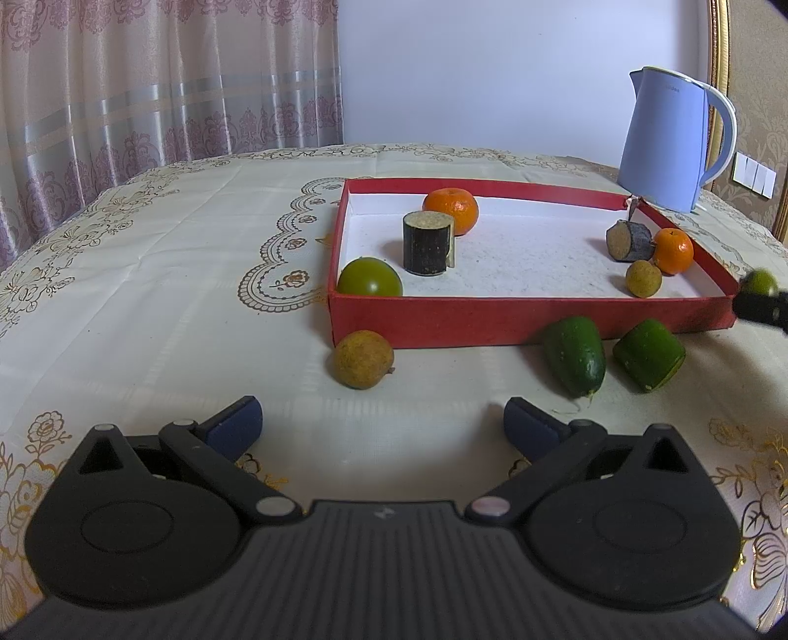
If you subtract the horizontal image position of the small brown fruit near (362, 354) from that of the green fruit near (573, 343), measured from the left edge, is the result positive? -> yes
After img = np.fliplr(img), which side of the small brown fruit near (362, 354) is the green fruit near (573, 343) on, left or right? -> left
